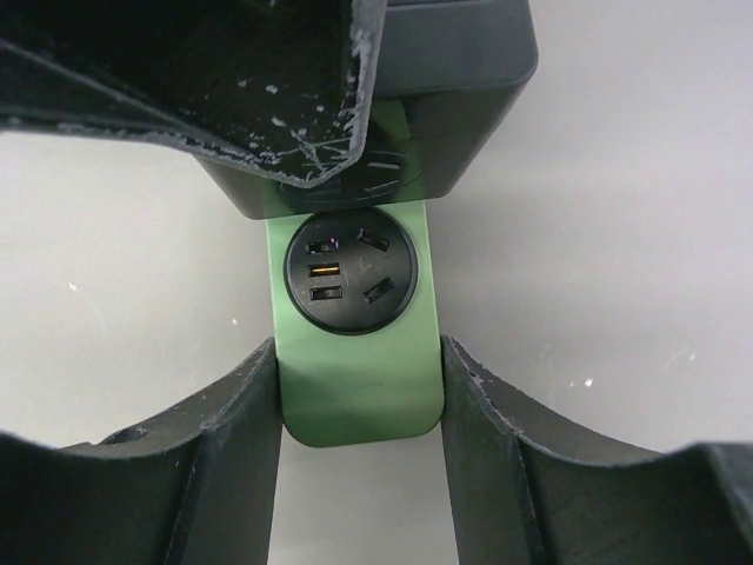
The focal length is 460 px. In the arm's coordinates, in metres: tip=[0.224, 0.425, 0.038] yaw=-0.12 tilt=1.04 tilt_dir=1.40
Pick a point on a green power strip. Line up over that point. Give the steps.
Green power strip: at (359, 381)
Spot straight below the gripper: (364, 348)
Gap right in the picture ~ -0.003 m
Gap up in the picture ~ -0.009 m
Picture right, in the arm's axes = (cos(yaw), sin(yaw)) = (cos(-0.12), sin(-0.12)) = (0.993, -0.120)
Picture up, in the arm's axes = (-sin(yaw), cos(yaw)) = (0.120, 0.993)
Move = gap right * picture right + gap up * picture up = -0.003 * (0.993, -0.120) + (-0.009) * (0.120, 0.993) = (-0.004, -0.009) m
New position = tip + move = (0.224, 0.425) + (-0.004, -0.009) = (0.220, 0.416) m
Distance to move = sqrt((-0.004)**2 + (-0.009)**2) = 0.010 m
Lined up to begin with (within 0.02 m)? 0.010 < 0.02, so yes
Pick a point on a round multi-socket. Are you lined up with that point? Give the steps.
Round multi-socket: at (351, 277)
Spot straight below the gripper: (364, 348)
Gap right in the picture ~ -0.006 m
Gap up in the picture ~ 0.018 m
Picture right, in the arm's axes = (cos(yaw), sin(yaw)) = (cos(-0.12), sin(-0.12)) = (0.993, -0.120)
Picture up, in the arm's axes = (-sin(yaw), cos(yaw)) = (0.120, 0.993)
Move = gap right * picture right + gap up * picture up = -0.006 * (0.993, -0.120) + 0.018 * (0.120, 0.993) = (-0.004, 0.019) m
New position = tip + move = (0.224, 0.425) + (-0.004, 0.019) = (0.220, 0.444) m
Distance to move = sqrt((-0.004)**2 + 0.019**2) = 0.019 m
Lined up (within 0.02 m)? 0.019 < 0.02, so yes
